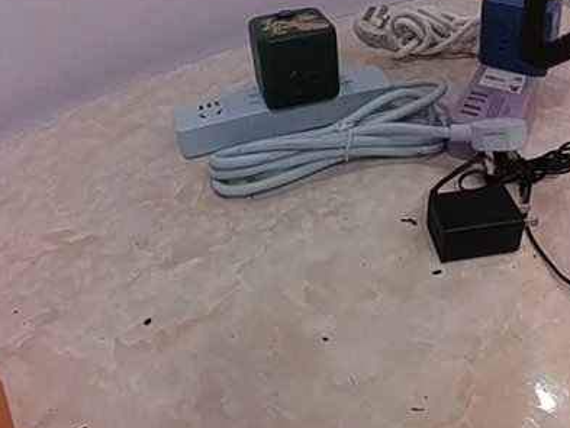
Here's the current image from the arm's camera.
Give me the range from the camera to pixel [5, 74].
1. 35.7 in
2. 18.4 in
2
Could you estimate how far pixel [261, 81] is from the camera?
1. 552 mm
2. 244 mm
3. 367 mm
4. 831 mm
3
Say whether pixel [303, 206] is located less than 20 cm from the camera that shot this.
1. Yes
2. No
2
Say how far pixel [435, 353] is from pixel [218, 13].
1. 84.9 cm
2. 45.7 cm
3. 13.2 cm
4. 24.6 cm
2
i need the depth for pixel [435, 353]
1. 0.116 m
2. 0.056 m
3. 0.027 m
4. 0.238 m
4
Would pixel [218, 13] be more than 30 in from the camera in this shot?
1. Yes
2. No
2
